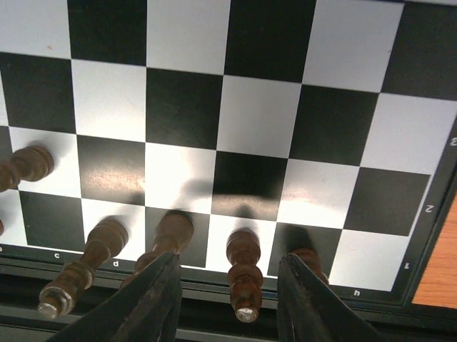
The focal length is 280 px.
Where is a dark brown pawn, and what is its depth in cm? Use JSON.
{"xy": [108, 238], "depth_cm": 12.9}
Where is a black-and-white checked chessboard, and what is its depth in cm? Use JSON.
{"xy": [305, 113], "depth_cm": 11.6}
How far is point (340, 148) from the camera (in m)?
0.120
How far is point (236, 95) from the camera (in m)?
0.115
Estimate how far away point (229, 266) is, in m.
0.143
